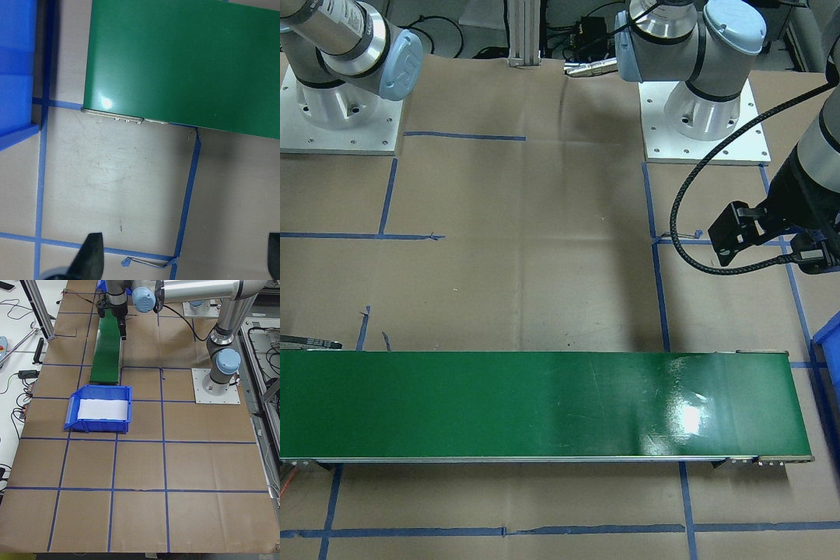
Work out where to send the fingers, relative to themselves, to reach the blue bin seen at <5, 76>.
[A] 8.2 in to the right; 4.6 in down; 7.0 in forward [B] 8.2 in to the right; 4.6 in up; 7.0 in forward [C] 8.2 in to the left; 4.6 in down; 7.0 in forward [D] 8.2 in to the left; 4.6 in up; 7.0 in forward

[D]

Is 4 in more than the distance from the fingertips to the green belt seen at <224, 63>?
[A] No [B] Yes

[A]

